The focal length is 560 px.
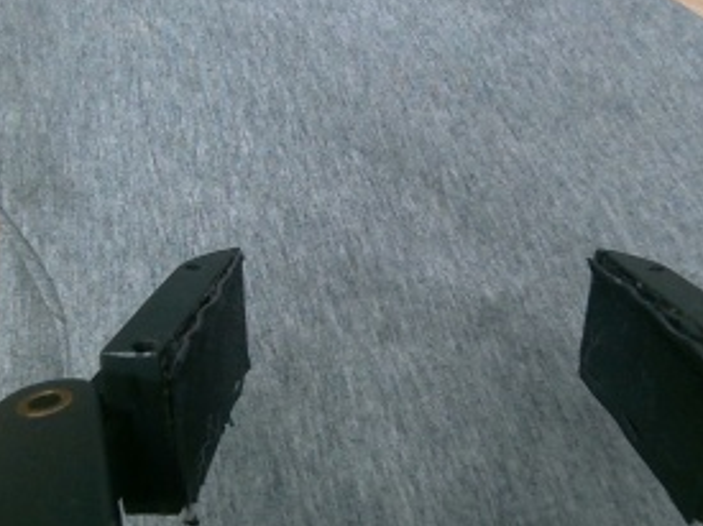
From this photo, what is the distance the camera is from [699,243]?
0.428ft

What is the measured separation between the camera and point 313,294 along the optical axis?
0.12 m

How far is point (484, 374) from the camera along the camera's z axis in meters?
0.12

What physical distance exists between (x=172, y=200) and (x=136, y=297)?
0.084 feet

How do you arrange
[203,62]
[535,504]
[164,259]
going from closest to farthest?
[535,504] → [164,259] → [203,62]

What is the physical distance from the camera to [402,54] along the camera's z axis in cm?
15.3

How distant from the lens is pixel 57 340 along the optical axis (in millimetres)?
120

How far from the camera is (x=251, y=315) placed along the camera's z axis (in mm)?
123

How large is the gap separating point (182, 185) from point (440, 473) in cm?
8.9

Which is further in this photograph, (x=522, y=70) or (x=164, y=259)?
(x=522, y=70)

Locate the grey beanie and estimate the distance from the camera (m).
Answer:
(402, 162), 0.139 m

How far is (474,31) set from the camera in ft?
0.51

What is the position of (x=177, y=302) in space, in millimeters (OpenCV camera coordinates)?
(-24, 6, 79)

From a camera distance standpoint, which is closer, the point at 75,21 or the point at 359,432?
the point at 359,432

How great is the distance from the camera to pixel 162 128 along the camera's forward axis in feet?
0.47

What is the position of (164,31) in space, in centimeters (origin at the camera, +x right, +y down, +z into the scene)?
(-5.2, -6.5, 15.4)

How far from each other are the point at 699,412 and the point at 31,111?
0.16 metres

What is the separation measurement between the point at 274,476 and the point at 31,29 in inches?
5.20
